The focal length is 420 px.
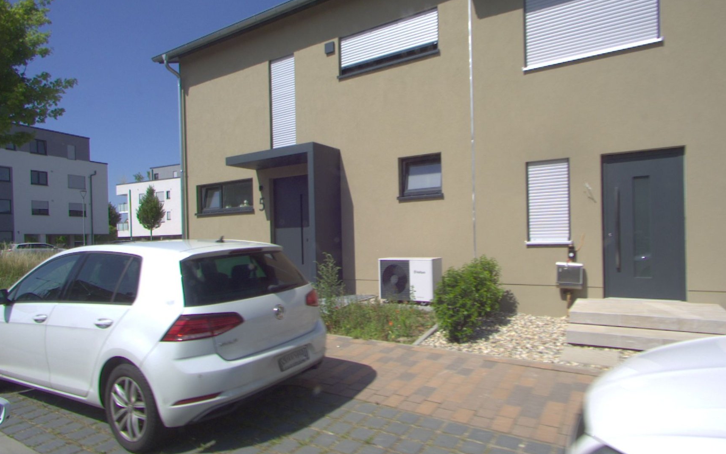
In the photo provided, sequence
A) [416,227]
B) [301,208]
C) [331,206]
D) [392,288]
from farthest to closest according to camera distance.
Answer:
[301,208] → [331,206] → [416,227] → [392,288]

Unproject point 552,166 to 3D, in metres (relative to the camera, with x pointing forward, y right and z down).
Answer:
(6.86, 3.17, -0.96)

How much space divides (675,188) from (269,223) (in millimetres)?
8163

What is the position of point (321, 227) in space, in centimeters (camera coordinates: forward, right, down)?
(847, -84, 2)

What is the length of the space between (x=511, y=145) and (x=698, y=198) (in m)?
2.79

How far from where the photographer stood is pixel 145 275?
3144 millimetres

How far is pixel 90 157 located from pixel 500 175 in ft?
169

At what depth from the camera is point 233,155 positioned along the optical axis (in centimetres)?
1104

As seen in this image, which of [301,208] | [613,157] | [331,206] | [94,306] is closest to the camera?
[94,306]

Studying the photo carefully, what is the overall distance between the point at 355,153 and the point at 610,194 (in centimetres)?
489

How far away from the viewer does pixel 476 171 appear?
751 cm

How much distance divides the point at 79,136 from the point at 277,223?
152ft

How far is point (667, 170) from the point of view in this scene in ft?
19.8

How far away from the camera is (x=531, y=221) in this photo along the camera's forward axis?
7023 millimetres

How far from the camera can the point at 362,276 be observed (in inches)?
347

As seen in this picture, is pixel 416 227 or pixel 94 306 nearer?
pixel 94 306

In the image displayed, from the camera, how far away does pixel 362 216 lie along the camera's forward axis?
348 inches

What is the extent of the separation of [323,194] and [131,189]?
66.1 m

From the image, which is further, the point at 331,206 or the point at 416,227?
the point at 331,206

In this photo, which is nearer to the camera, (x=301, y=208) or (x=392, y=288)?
(x=392, y=288)

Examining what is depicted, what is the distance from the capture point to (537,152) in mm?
6937

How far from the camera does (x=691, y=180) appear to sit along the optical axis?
581 cm

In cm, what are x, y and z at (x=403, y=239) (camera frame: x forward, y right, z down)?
(830, 81, 25)
